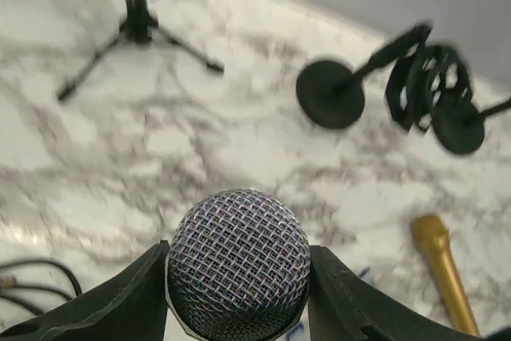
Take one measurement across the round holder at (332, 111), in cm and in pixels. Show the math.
Actual size ≈ 10.5 cm
Edges: (308, 64), (351, 125)
Apparent size = sqrt((351 - 308)^2 + (125 - 64)^2) = 75 px
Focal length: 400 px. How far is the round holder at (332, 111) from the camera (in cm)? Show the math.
Depth = focal length * actual size / apparent size = 400 * 10.5 / 75 = 56.0 cm
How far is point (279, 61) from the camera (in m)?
0.57
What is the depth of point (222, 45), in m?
0.54
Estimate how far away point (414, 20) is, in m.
0.61
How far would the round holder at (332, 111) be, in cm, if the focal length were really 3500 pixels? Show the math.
Depth = focal length * actual size / apparent size = 3500 * 10.5 / 75 = 490.0 cm
